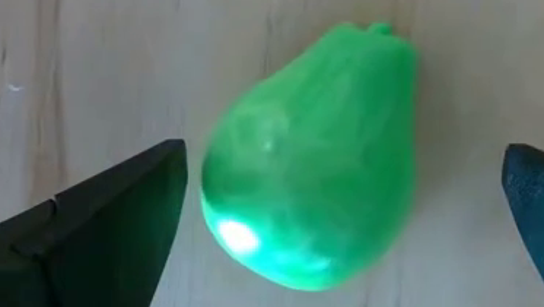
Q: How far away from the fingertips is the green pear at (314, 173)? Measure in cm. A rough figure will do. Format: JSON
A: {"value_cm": 2}
